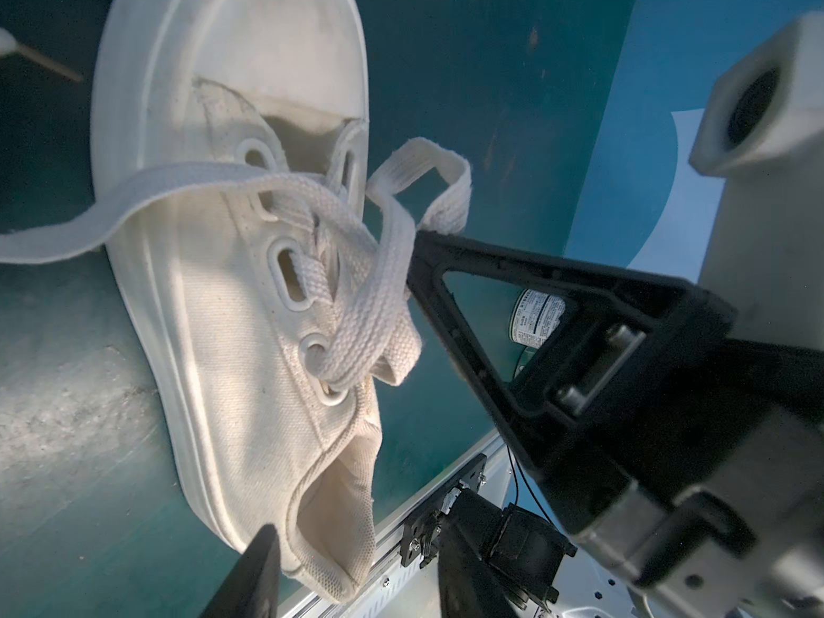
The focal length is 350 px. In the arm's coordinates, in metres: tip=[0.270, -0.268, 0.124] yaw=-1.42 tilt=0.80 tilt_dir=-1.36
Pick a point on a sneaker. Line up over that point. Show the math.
Sneaker: at (261, 284)
Going straight down, the gripper lands at: (249, 431)
Error right in the image ≈ 0.011 m
Error up in the image ≈ 0.048 m
Image right, in the arm's axes = (cos(yaw), sin(yaw)) = (cos(-1.42), sin(-1.42)) = (0.150, -0.989)
Image up, in the arm's axes = (-sin(yaw), cos(yaw)) = (0.989, 0.150)
Move = error right × image right + error up × image up = 0.011 × (0.150, -0.989) + 0.048 × (0.989, 0.150) = (0.049, -0.004) m
Target = tip + move = (0.270, -0.268) + (0.049, -0.004) = (0.319, -0.272) m
Length of the move = √(0.049² + (-0.004)²) = 0.049 m
Lined up to begin with (within 0.02 m)? 0.049 ≥ 0.02, so no
